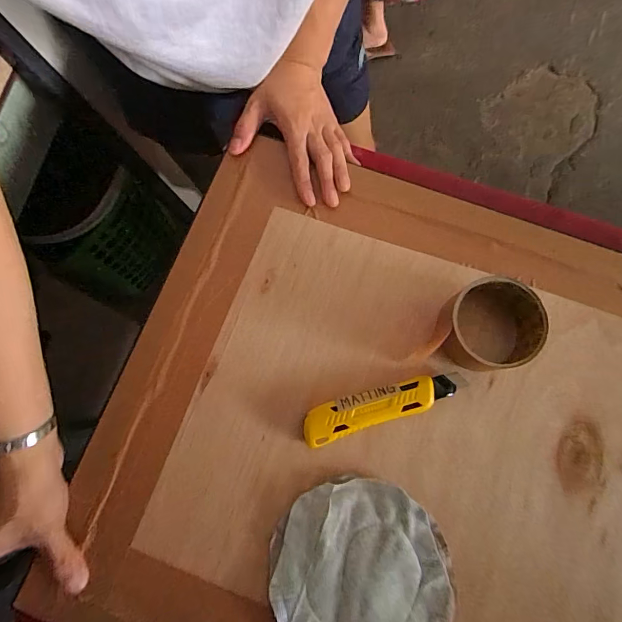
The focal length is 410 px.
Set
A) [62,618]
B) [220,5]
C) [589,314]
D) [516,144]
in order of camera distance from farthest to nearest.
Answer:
[516,144] → [589,314] → [62,618] → [220,5]

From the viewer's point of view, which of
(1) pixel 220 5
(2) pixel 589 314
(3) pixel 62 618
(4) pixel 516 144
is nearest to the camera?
(1) pixel 220 5

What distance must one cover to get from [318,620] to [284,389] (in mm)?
198

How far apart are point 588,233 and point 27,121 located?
0.704m

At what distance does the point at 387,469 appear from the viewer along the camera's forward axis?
37.6 centimetres

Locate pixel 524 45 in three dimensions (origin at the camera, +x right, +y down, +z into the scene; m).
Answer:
(0.723, -0.899, 1.382)

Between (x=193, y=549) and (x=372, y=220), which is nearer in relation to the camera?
(x=193, y=549)

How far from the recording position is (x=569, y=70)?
1334mm

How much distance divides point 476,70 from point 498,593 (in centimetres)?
149.9

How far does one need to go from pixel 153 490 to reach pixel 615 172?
5.161 ft

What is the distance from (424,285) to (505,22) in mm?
1478

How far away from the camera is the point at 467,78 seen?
4.460 ft

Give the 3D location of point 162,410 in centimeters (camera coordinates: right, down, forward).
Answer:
(-14.3, 9.6, 39.4)

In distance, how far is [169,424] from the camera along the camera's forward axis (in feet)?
1.285

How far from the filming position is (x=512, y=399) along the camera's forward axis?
394 millimetres

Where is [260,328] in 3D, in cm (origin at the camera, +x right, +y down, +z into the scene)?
(-5.2, 1.8, 41.3)

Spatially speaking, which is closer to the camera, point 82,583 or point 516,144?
point 82,583

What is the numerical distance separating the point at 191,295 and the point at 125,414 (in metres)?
0.130

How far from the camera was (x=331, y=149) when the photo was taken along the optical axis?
438 millimetres

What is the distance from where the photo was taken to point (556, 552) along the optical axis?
370 mm

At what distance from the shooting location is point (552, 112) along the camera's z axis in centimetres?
130.2

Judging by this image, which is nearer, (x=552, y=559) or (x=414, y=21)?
(x=552, y=559)

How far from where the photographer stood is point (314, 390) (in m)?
0.399
